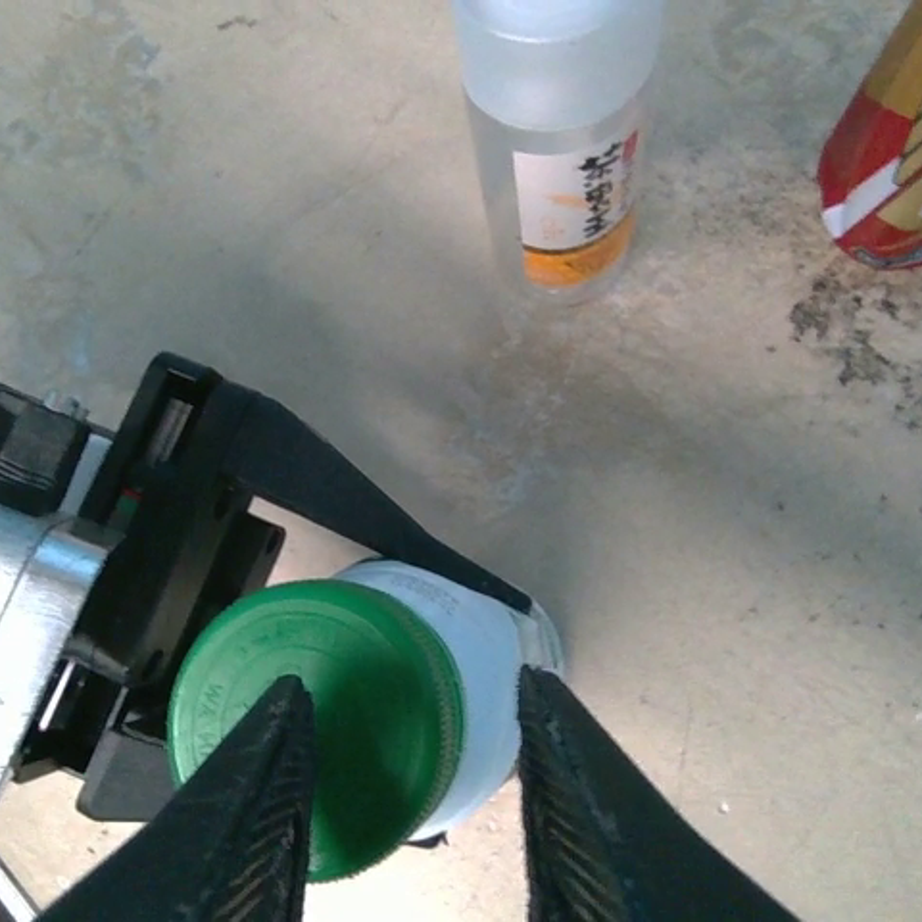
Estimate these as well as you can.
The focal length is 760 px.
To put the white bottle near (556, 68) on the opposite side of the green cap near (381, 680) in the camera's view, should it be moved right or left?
Left

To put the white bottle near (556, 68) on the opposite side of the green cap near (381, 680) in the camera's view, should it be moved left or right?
Left

